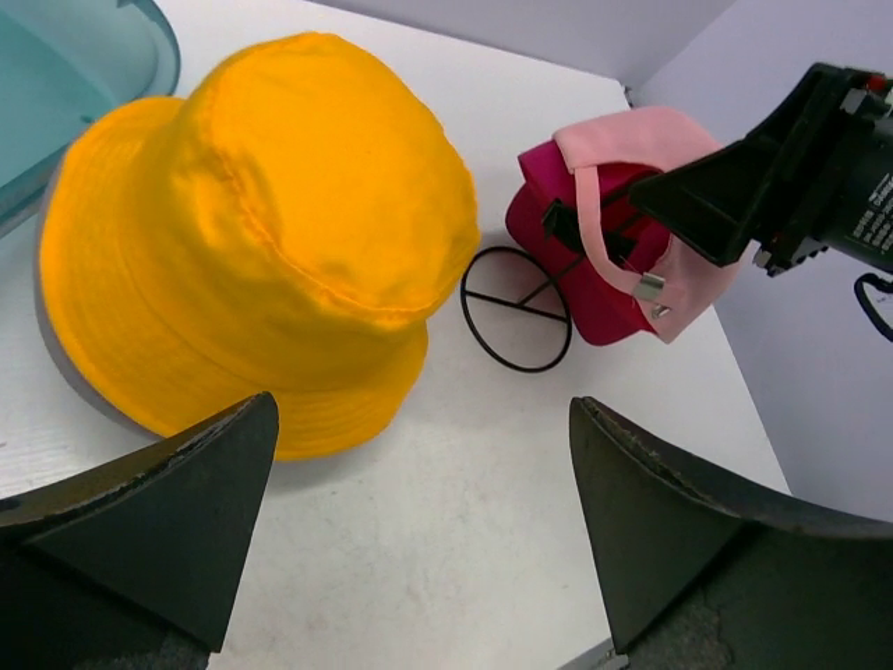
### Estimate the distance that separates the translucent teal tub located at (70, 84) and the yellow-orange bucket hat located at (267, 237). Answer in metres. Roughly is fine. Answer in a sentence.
The segment joining the translucent teal tub located at (70, 84) and the yellow-orange bucket hat located at (267, 237) has a length of 0.35 m.

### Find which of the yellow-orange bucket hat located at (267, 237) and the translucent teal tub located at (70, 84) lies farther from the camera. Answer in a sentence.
Between the translucent teal tub located at (70, 84) and the yellow-orange bucket hat located at (267, 237), the one that lies farther from the camera is the translucent teal tub.

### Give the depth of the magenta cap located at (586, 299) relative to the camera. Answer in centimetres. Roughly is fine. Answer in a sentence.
In camera coordinates, the magenta cap located at (586, 299) has a depth of 54 cm.

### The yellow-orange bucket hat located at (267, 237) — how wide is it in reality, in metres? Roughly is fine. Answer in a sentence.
The yellow-orange bucket hat located at (267, 237) has a width of 0.22 m.

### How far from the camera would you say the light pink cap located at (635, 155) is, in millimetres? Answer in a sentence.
The depth of the light pink cap located at (635, 155) is 378 mm.

